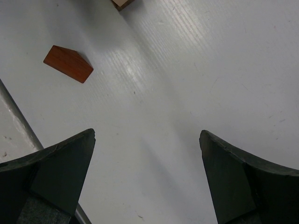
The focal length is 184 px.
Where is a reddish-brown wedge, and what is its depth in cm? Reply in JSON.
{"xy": [68, 63], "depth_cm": 25.1}
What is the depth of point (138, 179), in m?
0.275
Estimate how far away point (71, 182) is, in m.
0.108
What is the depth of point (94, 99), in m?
0.275
